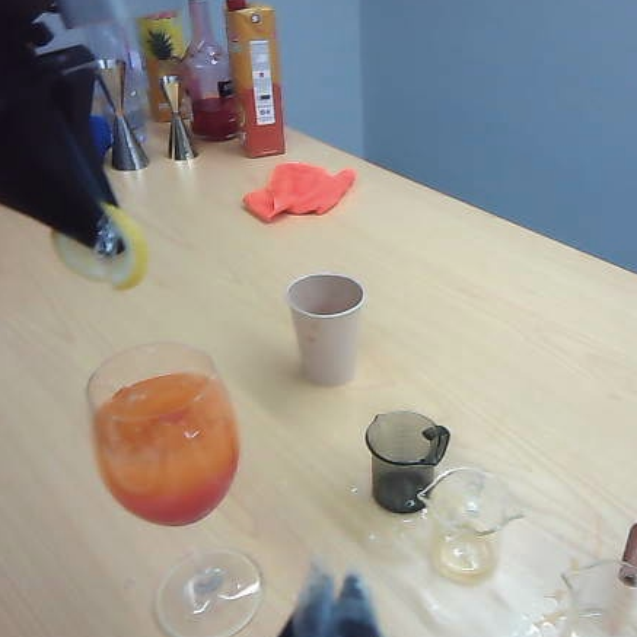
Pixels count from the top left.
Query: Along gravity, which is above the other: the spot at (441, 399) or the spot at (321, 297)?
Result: the spot at (321, 297)
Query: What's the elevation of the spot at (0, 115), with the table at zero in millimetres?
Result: 340 millimeters
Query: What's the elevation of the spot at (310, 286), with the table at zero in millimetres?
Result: 84 millimeters
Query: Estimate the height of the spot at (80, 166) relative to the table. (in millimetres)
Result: 311 millimeters
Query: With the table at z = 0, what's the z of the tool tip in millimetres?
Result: 346 millimeters
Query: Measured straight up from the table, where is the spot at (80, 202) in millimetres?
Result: 297 millimeters
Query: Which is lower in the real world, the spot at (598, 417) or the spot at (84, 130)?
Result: the spot at (598, 417)
